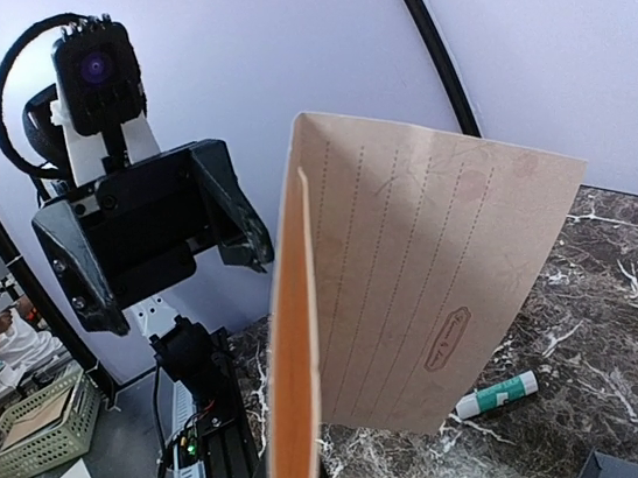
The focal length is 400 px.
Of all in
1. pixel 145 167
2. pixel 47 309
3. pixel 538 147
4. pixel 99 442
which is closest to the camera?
pixel 145 167

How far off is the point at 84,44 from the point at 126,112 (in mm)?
41

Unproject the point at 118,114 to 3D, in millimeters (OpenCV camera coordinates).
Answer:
(-96, -60, 169)

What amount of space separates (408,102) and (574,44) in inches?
15.76

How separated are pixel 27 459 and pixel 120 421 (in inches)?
8.88

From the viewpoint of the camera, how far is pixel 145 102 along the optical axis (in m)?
0.180

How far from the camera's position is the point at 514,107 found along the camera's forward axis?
738 millimetres

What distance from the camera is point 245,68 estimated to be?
28.19 inches

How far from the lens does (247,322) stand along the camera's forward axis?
810 millimetres

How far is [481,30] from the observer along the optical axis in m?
0.693

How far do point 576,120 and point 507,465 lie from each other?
59.4 centimetres

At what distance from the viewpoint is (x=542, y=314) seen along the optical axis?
1.467ft

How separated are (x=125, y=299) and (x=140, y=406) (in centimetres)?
60.2

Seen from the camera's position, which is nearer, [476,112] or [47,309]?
[47,309]

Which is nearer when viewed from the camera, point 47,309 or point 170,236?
point 170,236

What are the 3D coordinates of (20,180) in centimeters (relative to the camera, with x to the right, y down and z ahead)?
(-56.8, -11.5, 61.1)

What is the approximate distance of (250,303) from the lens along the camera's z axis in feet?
2.642

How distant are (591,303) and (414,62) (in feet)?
2.130

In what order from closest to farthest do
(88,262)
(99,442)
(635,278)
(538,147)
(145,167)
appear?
(88,262)
(145,167)
(635,278)
(99,442)
(538,147)

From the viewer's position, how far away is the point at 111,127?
170 millimetres

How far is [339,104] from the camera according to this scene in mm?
796

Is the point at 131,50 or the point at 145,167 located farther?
the point at 145,167

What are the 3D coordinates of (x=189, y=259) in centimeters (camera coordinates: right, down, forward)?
(-7.2, 1.1, 21.5)
